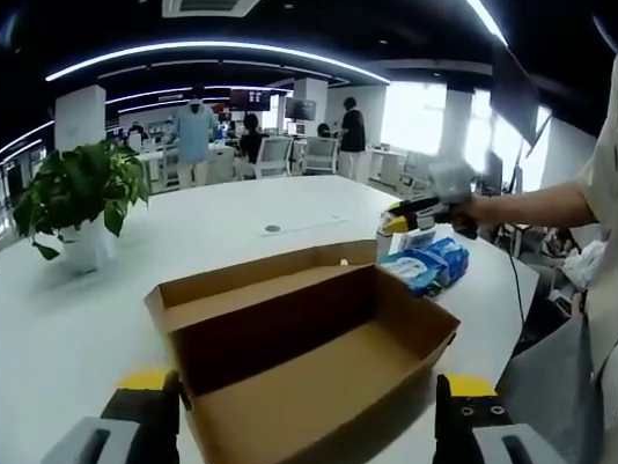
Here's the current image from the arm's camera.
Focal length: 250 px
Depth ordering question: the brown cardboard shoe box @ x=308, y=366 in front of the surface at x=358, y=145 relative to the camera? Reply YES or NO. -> YES
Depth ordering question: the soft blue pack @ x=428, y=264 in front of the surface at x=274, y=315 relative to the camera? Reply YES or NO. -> NO
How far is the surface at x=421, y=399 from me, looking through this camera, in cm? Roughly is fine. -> 22 cm
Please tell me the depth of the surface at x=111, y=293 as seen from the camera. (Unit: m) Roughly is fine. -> 0.35 m
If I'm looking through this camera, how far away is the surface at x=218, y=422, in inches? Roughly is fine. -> 7 in
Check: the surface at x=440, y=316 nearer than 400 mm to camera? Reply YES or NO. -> YES
